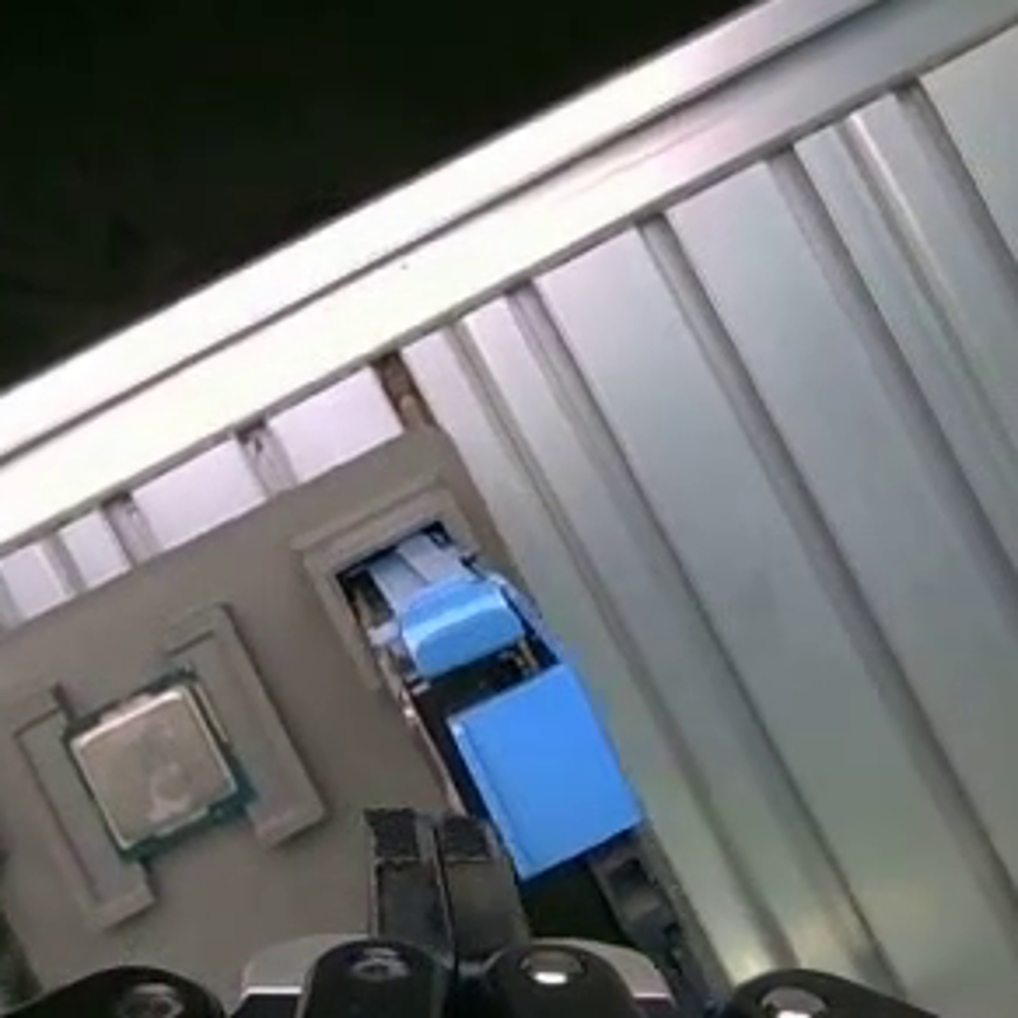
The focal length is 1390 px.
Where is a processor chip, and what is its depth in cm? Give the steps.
Position in the image: (155, 764)
Endpoints: (124, 703), (188, 831)
Size in pixels = √((188 - 124)² + (831 - 703)²) = 143 px
Physical size ≈ 3.6 cm
Depth = focal length · physical size / size in pixels = 1390 · 3.6 / 143 = 35.0 cm
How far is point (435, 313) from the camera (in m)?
0.367
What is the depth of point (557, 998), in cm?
10.7
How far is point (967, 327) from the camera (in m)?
0.372
